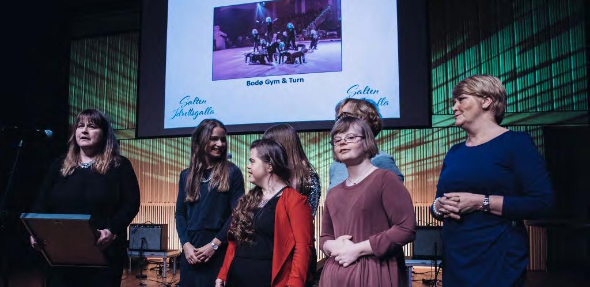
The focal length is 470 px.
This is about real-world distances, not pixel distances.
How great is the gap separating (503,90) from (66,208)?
214 cm

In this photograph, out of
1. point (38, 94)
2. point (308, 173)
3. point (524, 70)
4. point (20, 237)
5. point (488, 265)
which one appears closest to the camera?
point (488, 265)

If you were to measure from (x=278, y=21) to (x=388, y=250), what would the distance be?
3035mm

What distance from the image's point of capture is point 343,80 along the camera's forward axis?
404 centimetres

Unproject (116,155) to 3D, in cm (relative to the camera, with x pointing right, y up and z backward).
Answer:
(-98, -7, -255)

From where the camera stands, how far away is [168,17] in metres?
4.54

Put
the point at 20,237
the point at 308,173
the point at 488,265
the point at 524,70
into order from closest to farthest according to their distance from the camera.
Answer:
the point at 488,265, the point at 308,173, the point at 20,237, the point at 524,70

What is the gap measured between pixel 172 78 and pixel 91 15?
10.2 feet

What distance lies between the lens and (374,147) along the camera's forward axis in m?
1.90

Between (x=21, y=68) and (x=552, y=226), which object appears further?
(x=552, y=226)

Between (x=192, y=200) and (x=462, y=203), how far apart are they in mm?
1475

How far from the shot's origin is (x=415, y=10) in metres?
3.90

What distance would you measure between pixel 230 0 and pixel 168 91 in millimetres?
1040

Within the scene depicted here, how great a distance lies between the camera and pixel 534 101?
5945 mm

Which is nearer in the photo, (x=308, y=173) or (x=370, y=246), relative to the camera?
(x=370, y=246)

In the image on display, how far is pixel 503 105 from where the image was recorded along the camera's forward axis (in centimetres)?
183

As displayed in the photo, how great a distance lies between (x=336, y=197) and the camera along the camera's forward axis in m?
1.89

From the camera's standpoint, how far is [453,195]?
1.75 meters

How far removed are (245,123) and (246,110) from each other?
12 cm

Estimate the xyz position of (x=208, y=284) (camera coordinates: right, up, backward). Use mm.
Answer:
(-447, -731, -2422)

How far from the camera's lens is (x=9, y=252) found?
387 centimetres

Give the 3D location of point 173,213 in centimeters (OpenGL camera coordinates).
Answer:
(-177, -102, -681)

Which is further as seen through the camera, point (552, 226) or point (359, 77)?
point (552, 226)
